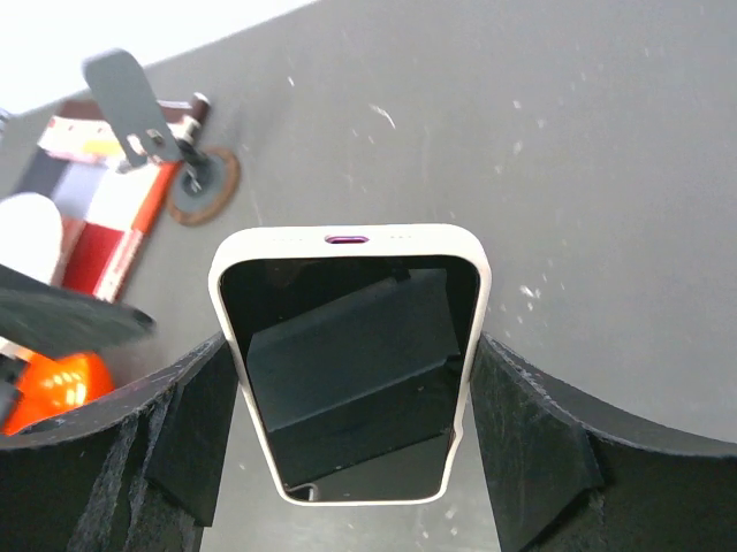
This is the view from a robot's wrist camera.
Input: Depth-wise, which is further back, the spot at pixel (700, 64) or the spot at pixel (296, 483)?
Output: The spot at pixel (700, 64).
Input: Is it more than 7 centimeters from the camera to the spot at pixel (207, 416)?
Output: Yes.
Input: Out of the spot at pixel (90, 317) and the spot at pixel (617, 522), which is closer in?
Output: The spot at pixel (617, 522).
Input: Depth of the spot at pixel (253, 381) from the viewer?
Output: 14.1 centimeters.
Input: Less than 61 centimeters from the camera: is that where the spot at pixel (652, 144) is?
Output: Yes.
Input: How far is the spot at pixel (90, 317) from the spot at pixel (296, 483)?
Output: 10.7 centimeters.
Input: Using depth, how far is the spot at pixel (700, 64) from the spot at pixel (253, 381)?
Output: 38.2 centimeters.
